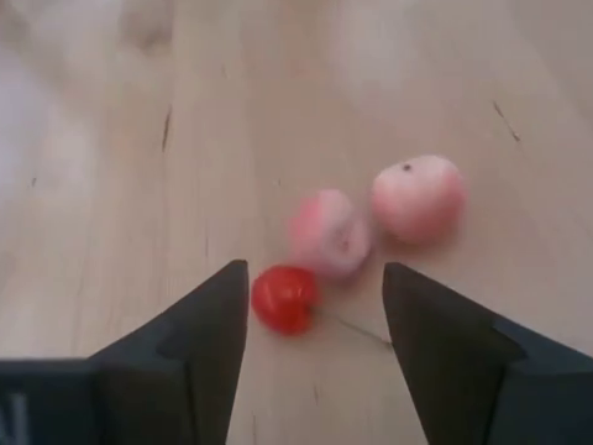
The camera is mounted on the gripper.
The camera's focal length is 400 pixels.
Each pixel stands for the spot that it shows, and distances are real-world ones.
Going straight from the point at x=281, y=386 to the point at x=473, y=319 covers 9 centimetres.
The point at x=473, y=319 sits 8 centimetres from the camera.
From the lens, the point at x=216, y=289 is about 8 centimetres away.
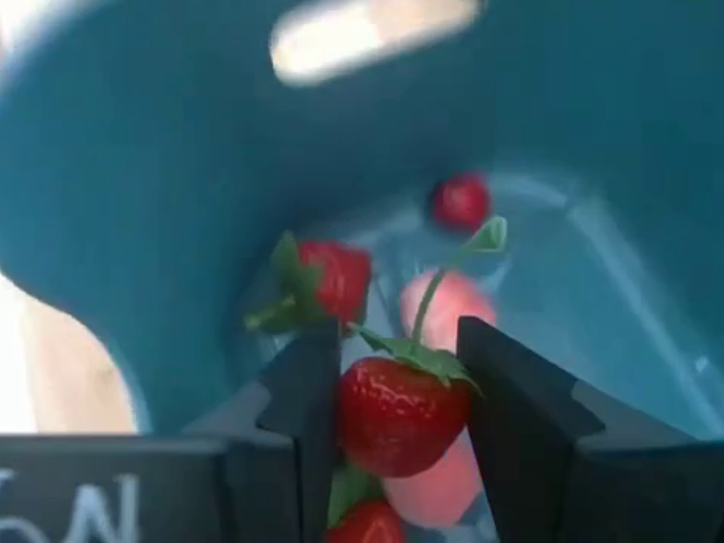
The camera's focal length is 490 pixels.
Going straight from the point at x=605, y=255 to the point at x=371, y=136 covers 10 centimetres.
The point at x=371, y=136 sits 16 centimetres from the camera.
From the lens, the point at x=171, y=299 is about 13 centimetres away.
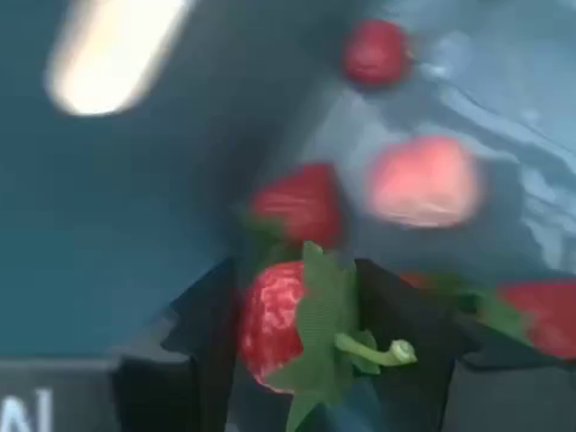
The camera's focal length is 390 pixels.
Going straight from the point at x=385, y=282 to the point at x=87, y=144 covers 8 centimetres.
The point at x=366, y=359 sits 9 centimetres from the camera.
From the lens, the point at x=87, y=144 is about 9 centimetres away.
